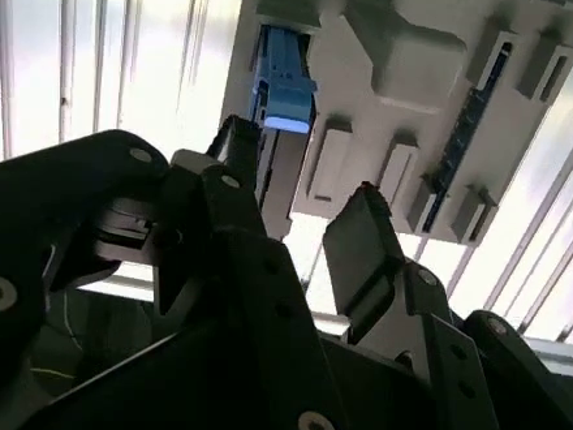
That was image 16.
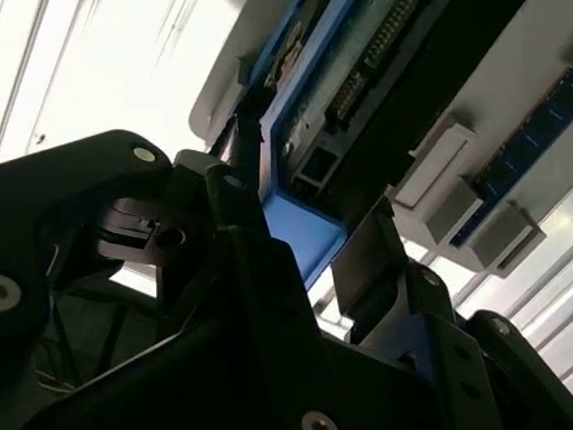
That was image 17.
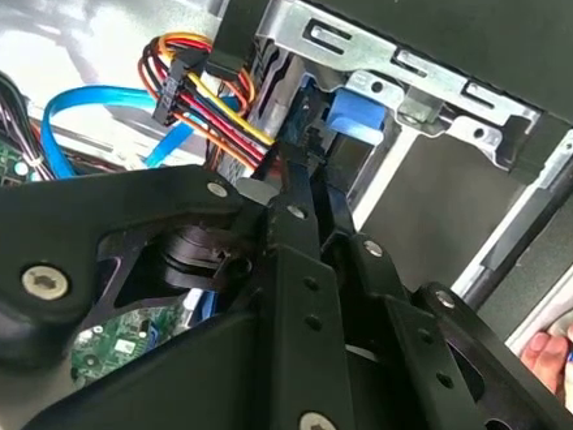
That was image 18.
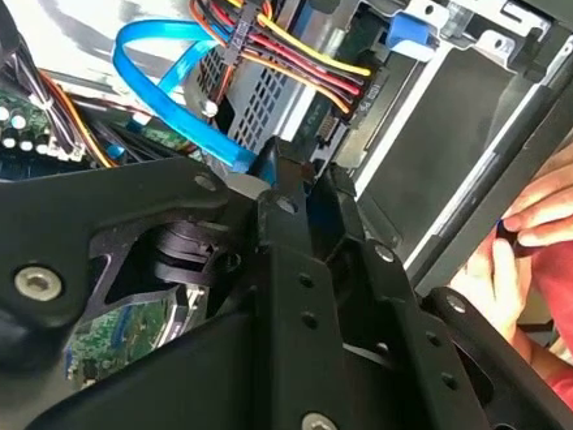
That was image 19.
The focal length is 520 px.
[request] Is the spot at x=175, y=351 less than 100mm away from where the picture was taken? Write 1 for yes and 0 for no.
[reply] 1
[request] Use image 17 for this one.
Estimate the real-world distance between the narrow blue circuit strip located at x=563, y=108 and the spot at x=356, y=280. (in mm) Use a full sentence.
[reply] A string stretched from the narrow blue circuit strip located at x=563, y=108 to the spot at x=356, y=280 would measure 183mm.
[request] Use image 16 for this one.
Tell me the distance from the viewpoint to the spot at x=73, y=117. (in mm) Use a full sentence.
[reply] The spot at x=73, y=117 has a depth from the camera of 356mm.
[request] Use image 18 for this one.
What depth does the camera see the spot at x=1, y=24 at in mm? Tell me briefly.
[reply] The spot at x=1, y=24 is at a depth of 275mm.
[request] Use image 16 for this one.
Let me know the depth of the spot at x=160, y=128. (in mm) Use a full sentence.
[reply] Looking through the camera, the spot at x=160, y=128 is about 361mm away.
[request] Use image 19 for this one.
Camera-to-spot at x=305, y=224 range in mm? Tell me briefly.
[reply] The spot at x=305, y=224 appears at a camera distance of 120mm.
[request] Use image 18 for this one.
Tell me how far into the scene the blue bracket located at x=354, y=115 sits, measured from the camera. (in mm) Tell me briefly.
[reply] The blue bracket located at x=354, y=115 sits 152mm from the camera.
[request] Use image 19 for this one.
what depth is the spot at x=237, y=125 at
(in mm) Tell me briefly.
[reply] From the lens, the spot at x=237, y=125 is about 244mm away.
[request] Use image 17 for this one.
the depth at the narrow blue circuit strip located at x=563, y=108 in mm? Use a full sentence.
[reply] The scene depth at the narrow blue circuit strip located at x=563, y=108 is 256mm.
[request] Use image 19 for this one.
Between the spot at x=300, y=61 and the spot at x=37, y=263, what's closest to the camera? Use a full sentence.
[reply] Of the spot at x=37, y=263 and the spot at x=300, y=61, the one nearer the lens is the spot at x=37, y=263.
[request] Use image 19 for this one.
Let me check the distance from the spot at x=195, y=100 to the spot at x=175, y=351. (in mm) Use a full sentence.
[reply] A string stretched from the spot at x=195, y=100 to the spot at x=175, y=351 would measure 222mm.
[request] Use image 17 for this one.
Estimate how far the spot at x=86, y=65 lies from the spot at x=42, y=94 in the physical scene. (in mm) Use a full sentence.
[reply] The straight-line distance between the spot at x=42, y=94 and the spot at x=86, y=65 is 30mm.
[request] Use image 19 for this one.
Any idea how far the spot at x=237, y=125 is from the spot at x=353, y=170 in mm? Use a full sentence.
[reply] The segment joining the spot at x=237, y=125 and the spot at x=353, y=170 has a length of 62mm.
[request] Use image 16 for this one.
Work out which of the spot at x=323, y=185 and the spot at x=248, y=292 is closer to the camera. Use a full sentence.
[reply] Comparing how far the spot at x=323, y=185 and the spot at x=248, y=292 are from the camera, the nearer is the spot at x=248, y=292.
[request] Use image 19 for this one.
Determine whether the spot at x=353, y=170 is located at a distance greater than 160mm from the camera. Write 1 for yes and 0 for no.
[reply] 1
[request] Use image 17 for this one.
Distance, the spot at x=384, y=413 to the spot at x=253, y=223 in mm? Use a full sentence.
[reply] Taking depth into account, the spot at x=384, y=413 and the spot at x=253, y=223 are 43mm apart.
